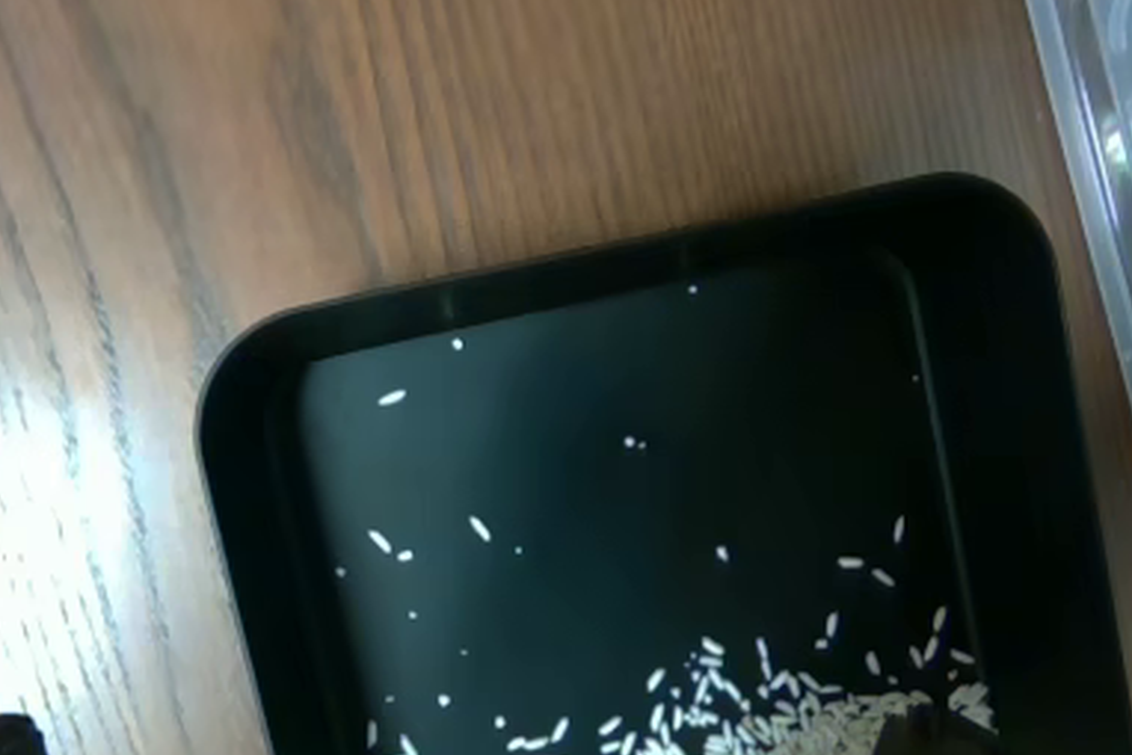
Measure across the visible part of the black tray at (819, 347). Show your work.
True span ≈ 19.0 cm
Edges: (245, 636), (1085, 484)
Span in the image = √((1085 - 245)² + (636 - 484)²) = 854 px
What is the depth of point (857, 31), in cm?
24.5
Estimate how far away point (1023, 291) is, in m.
0.214
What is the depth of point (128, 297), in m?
0.233
